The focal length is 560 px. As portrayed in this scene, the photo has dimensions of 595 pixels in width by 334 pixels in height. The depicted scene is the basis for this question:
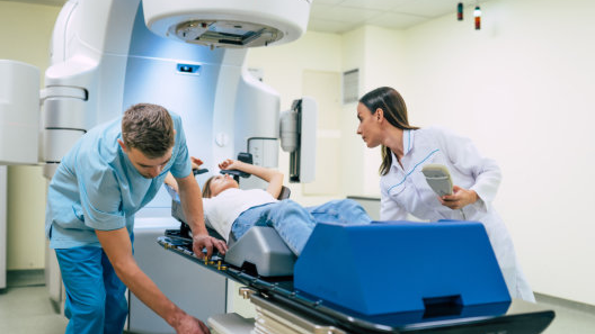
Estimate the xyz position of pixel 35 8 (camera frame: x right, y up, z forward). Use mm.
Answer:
(-2011, 1220, 4315)

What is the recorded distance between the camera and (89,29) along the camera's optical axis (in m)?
2.25

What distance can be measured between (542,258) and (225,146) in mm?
2481

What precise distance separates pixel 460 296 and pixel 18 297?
3.54 metres

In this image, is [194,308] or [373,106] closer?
[373,106]

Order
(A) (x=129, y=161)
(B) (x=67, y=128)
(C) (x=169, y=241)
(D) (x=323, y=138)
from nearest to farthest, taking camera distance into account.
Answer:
1. (A) (x=129, y=161)
2. (C) (x=169, y=241)
3. (B) (x=67, y=128)
4. (D) (x=323, y=138)

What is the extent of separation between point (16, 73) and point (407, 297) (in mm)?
1765

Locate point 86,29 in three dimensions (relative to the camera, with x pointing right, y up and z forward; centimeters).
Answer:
(-85, 55, 226)

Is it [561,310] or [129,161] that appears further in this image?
[561,310]

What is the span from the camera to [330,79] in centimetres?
542

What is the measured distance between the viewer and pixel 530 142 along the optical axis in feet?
12.8

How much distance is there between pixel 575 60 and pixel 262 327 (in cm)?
324

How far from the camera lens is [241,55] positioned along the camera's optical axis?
2.49m

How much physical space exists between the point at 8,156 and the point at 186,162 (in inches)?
31.4

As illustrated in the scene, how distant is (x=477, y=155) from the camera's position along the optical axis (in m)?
1.52

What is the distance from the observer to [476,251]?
1.00 metres

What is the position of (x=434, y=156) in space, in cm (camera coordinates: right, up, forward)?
(39, 3, 157)

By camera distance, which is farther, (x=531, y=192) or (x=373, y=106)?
(x=531, y=192)

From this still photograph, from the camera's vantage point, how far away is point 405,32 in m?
5.24

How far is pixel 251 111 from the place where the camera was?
2.55 metres

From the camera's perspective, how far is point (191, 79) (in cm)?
242

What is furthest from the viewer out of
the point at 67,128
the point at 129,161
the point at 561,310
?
the point at 561,310

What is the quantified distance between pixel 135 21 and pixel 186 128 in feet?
1.59
